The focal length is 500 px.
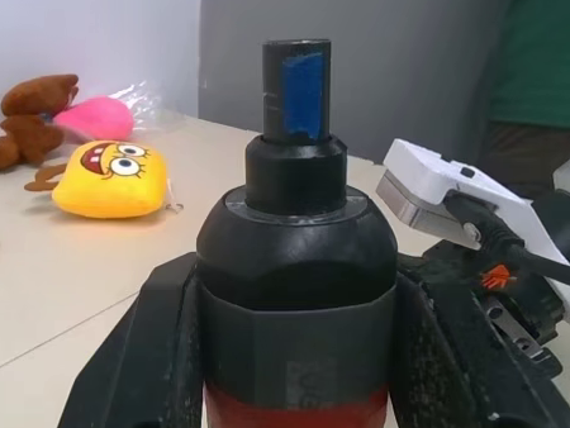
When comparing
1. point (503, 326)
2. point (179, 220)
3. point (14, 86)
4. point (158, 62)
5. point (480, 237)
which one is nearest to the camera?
point (480, 237)

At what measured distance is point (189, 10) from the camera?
82.1cm

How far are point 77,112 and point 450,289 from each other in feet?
1.93

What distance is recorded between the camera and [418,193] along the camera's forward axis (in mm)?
196

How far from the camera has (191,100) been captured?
88.1 cm

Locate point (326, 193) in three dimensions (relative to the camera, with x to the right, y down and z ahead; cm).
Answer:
(0.6, -0.3, 7.7)

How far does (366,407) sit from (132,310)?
0.04 m

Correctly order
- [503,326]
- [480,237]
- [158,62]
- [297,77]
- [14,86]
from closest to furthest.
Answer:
[297,77] → [480,237] → [503,326] → [14,86] → [158,62]

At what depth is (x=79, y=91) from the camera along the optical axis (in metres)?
0.67

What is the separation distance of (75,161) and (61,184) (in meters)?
0.02

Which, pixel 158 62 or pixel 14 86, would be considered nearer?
pixel 14 86

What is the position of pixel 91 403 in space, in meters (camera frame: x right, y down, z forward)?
(-0.025, 0.024, 0.061)

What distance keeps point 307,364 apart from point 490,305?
0.18 metres

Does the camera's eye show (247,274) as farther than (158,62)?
No

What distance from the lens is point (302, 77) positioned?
73 mm

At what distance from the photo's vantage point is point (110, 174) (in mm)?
392

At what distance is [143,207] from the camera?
0.40m

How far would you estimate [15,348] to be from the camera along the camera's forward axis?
25.6 cm

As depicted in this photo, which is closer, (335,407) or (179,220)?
(335,407)

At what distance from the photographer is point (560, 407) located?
0.210ft

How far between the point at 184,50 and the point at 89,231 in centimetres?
52.8

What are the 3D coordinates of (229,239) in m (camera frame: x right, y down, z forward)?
(-0.009, 0.004, 0.077)
